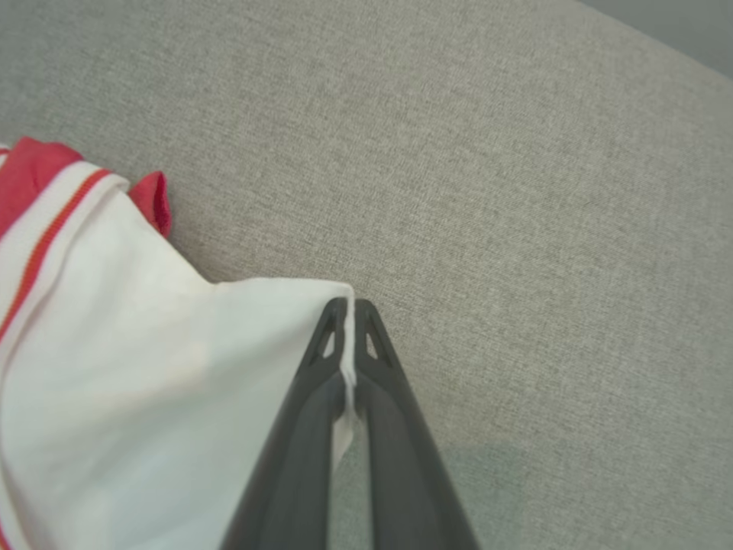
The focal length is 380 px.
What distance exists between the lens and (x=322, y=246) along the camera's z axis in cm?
15.5

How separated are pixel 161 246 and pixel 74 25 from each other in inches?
4.55

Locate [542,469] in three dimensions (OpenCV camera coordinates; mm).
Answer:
(73, 81, 161)

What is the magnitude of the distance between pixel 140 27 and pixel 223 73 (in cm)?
4.3

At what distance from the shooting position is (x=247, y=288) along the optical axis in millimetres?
126

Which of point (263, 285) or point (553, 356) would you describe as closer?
point (263, 285)

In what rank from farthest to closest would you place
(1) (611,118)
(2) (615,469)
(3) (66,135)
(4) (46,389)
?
1. (1) (611,118)
2. (2) (615,469)
3. (3) (66,135)
4. (4) (46,389)

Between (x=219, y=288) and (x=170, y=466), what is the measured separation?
0.061 m

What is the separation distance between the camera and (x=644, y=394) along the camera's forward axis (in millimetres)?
174

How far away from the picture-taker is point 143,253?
124 mm

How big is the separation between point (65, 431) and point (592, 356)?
20.5 centimetres

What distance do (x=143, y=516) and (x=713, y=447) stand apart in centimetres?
24.2

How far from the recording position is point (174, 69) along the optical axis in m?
0.153

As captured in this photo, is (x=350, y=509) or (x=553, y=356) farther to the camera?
(x=553, y=356)

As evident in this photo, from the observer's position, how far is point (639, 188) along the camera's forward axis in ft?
0.617

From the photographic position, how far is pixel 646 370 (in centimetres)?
17.5

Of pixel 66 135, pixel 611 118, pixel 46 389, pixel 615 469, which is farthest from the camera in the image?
pixel 611 118

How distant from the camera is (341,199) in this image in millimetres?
159

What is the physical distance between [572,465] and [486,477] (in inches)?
1.52

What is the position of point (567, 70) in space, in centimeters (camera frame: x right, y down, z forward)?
(10.1, -10.2, 19.3)

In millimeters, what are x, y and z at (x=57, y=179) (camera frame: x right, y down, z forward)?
(-105, -33, 117)

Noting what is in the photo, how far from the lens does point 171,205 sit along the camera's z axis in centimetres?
14.5

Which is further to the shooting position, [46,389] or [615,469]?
[615,469]
